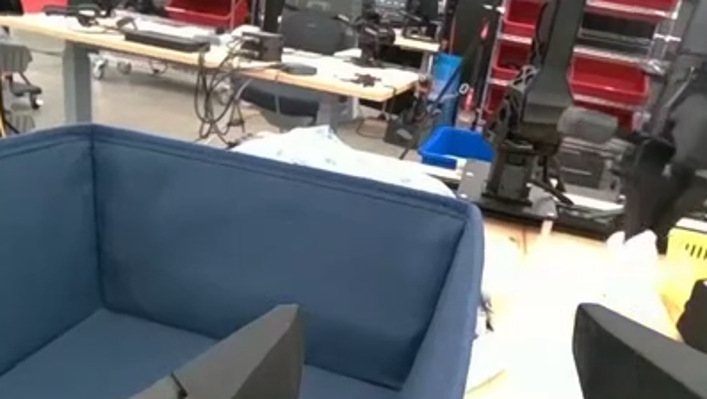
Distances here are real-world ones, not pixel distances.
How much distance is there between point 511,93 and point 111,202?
1.505ft

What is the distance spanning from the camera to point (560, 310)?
0.51m

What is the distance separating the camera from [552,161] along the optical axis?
2.348ft

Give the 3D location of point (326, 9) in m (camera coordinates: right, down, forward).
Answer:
(-0.128, -0.938, 2.937)

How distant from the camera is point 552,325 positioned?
1.573ft

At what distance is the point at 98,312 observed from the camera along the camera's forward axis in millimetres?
411

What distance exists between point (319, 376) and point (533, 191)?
0.47 m

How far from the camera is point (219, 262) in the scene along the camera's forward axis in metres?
0.39

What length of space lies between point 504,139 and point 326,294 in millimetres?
399

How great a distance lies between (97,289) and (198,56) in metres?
1.79

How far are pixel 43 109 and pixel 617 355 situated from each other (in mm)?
3775

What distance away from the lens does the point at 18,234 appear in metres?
0.34

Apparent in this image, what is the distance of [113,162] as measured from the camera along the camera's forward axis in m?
0.39

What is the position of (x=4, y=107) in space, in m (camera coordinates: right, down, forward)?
(-1.623, -0.423, 2.785)

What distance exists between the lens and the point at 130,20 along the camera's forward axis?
2.55 meters

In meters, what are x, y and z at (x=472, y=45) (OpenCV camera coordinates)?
(0.835, -1.067, 4.043)

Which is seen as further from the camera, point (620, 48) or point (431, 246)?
point (620, 48)

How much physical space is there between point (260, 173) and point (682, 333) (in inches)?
15.22

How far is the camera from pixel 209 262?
39.0cm

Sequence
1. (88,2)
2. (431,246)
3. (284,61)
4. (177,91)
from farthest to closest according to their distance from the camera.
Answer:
(177,91), (88,2), (284,61), (431,246)

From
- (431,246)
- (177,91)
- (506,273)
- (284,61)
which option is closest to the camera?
(431,246)

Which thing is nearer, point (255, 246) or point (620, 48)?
point (255, 246)

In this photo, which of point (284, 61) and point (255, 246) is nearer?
point (255, 246)
